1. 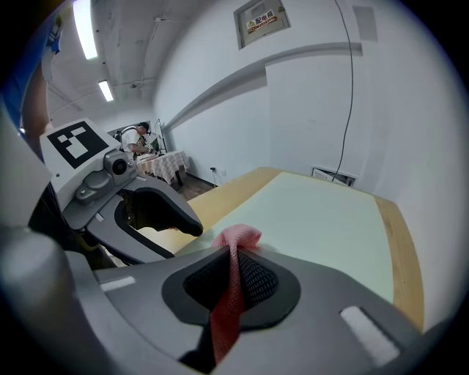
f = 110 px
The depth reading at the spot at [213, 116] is 1.32 m.
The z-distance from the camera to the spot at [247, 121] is 1.01 m.
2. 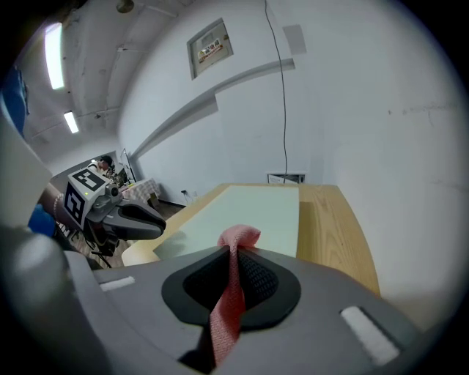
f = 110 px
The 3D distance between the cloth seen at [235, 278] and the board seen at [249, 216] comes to 0.16 m.
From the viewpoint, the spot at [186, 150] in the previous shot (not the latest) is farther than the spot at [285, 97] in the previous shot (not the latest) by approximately 1.83 m.
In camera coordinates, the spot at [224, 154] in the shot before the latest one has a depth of 1.48 m.
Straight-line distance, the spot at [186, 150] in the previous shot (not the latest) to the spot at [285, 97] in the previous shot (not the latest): 2.36 m.
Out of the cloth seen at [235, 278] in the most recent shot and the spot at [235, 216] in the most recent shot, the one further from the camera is the spot at [235, 216] in the most recent shot.
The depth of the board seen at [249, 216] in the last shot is 0.24 m.
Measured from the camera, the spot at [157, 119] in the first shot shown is 3.10 m away.
